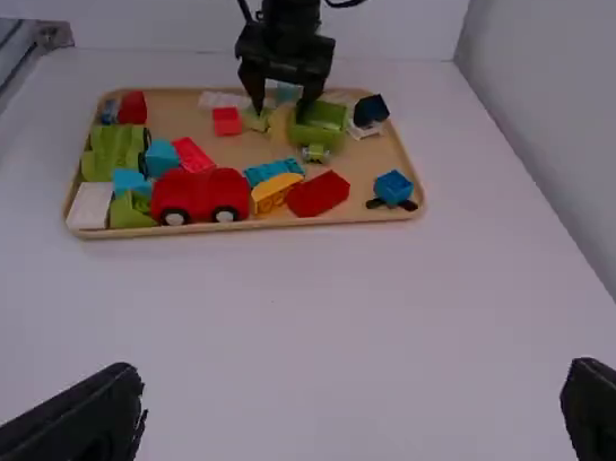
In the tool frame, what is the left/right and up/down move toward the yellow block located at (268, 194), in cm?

8.7 centimeters left, 9.8 centimeters down.

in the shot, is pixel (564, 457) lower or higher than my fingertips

Lower.

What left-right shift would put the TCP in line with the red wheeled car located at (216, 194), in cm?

13.7 centimeters left.

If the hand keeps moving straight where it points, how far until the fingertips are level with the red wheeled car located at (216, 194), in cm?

34.0 centimeters.

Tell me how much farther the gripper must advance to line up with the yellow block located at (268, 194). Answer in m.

0.348 meters.

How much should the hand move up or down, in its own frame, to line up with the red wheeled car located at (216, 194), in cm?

9.5 centimeters down.

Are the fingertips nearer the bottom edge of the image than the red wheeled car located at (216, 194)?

Yes.

